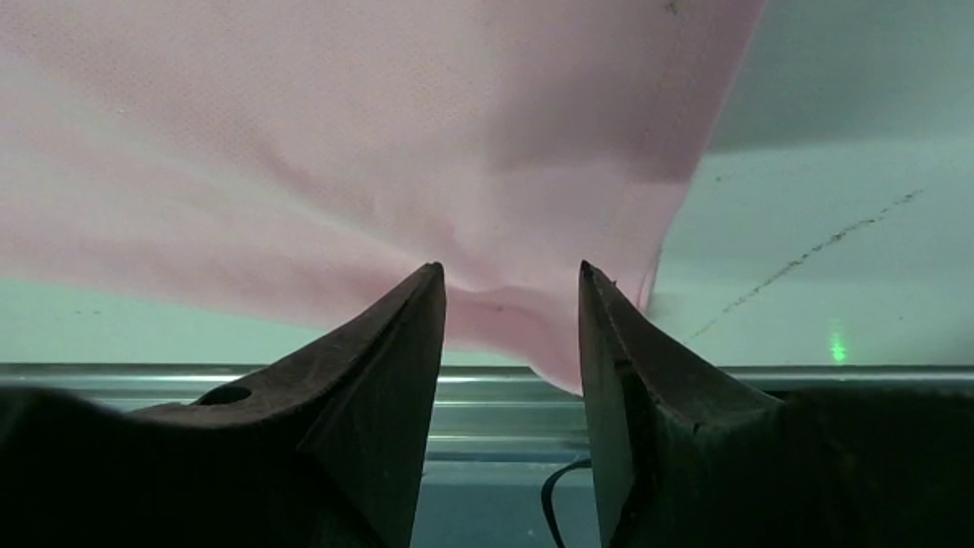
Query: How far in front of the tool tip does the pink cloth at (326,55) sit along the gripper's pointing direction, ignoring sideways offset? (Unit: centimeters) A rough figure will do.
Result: 5cm.
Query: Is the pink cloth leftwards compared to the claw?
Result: yes
